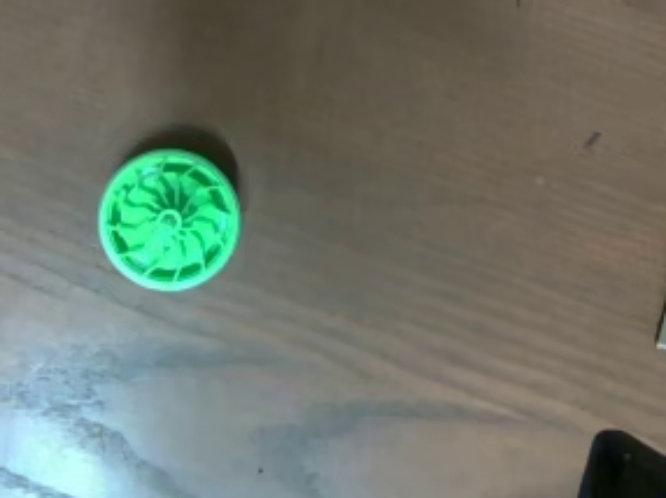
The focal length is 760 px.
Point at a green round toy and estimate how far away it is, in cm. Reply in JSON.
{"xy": [168, 210], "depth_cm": 27.5}
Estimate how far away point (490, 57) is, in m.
0.313
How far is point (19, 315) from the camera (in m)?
0.297
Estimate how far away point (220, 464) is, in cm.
30.6
